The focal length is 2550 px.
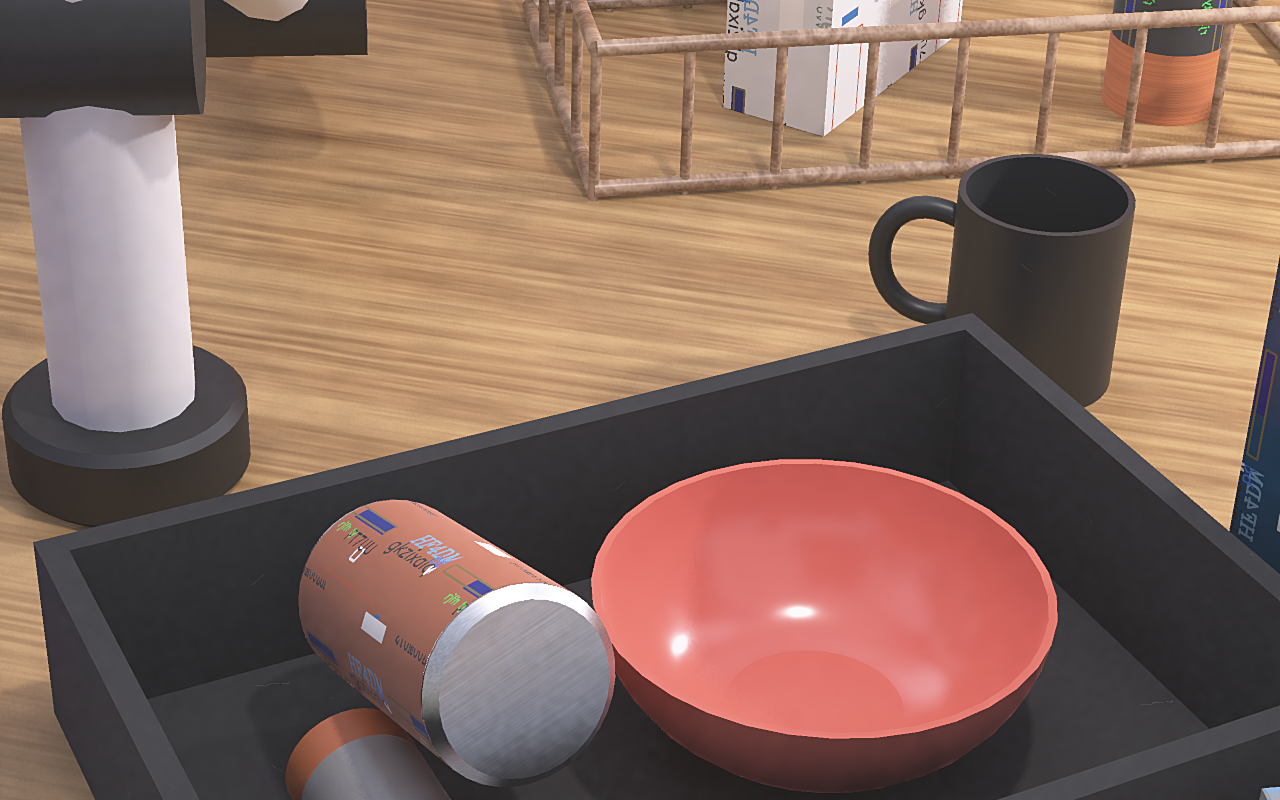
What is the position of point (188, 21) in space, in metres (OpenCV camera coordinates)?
(-0.160, -0.134, 0.905)

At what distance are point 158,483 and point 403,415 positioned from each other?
0.13m

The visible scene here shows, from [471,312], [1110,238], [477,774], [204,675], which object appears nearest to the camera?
[477,774]

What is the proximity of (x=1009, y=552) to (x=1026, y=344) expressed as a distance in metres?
0.18

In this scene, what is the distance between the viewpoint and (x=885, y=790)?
881 mm

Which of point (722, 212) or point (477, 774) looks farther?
point (722, 212)

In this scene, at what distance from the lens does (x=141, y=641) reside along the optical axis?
2.948ft

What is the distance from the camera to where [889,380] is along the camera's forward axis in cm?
100.1

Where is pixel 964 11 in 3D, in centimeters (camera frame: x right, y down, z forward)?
(18.5, -22.2, 145.6)

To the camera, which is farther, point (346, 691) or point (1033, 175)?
point (1033, 175)

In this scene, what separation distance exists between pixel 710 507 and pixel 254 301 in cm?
30.4

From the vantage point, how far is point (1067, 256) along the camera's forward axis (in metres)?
1.05

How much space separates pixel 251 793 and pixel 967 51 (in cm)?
56.2

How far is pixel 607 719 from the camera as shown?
0.91 meters

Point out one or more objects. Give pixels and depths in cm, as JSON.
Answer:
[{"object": "mug", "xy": [1025, 268], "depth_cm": 105.7}]

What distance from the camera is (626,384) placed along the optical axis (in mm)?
1106

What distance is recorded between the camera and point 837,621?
949mm

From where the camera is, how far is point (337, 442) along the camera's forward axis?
106.2 centimetres
